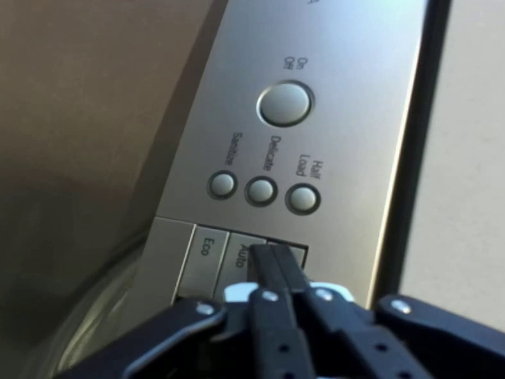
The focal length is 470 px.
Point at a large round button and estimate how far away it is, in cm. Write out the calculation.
Position in the image: (285, 98)
Edge pixels: (259, 104), (310, 104)
Size in the image = 310 - 259 = 51 px
Physical size ≈ 2.1 cm
Distance from the camera = focal length · physical size / size in the image = 470 · 2.1 / 51 = 19.4 cm
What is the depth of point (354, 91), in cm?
19.5
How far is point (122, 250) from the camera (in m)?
0.221
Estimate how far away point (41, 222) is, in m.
0.822
